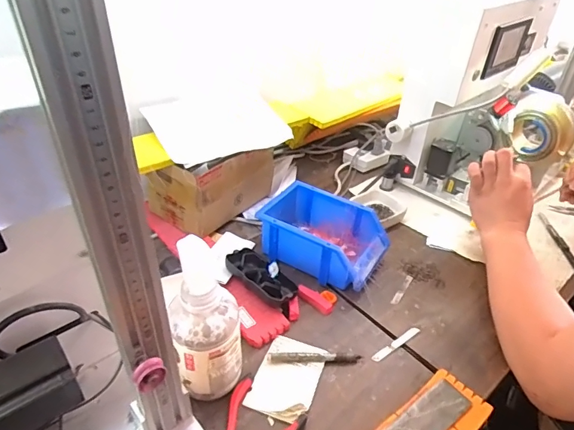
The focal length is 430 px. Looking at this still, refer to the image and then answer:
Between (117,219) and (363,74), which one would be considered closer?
(117,219)

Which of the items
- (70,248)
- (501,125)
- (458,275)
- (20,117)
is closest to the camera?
(20,117)

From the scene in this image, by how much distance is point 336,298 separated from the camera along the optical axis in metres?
0.613

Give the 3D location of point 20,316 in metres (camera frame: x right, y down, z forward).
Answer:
(-0.230, 0.088, 0.371)

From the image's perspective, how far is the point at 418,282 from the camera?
2.140 feet

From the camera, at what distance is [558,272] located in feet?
2.237

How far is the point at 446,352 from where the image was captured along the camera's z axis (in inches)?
21.63

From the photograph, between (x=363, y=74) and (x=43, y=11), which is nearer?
(x=43, y=11)

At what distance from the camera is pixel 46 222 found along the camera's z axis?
12.79 inches

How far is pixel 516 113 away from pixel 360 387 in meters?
0.541

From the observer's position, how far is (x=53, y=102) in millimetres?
221

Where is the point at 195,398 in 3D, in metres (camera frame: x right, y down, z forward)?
(-0.101, 0.203, 0.475)

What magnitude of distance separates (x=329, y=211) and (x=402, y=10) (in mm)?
661

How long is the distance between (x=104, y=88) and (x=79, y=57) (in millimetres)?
21

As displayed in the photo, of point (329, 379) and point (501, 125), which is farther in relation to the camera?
point (501, 125)

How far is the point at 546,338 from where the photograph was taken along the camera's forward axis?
0.479 m

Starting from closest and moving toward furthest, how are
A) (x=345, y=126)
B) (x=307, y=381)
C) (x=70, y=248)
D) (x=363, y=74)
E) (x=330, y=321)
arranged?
(x=70, y=248) → (x=307, y=381) → (x=330, y=321) → (x=345, y=126) → (x=363, y=74)

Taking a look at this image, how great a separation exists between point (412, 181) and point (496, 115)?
186 mm

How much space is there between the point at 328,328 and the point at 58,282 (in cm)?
33.7

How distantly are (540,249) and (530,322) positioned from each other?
262 millimetres

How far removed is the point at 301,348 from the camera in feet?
1.801

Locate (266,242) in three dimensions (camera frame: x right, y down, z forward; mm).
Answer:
(-32, 43, 662)

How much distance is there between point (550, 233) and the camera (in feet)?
2.478
